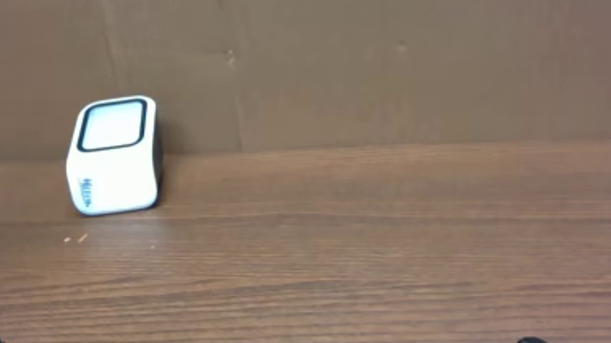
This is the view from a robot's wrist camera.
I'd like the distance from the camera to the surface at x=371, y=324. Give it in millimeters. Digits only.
364
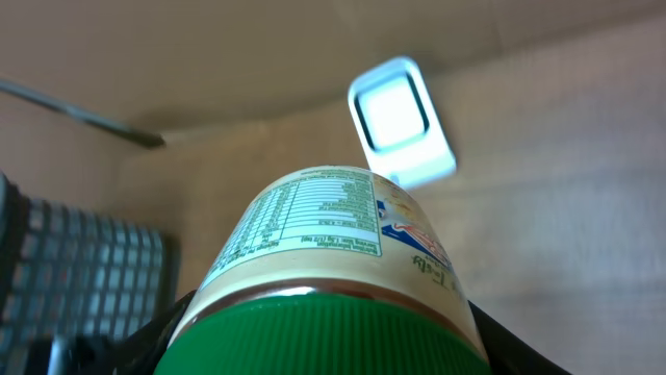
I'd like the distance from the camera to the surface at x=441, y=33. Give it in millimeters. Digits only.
375
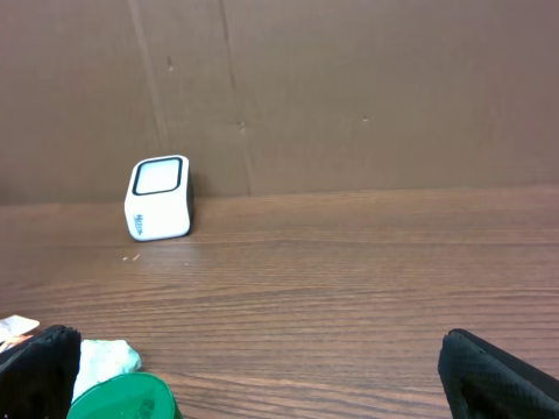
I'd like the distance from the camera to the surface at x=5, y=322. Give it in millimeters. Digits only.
369
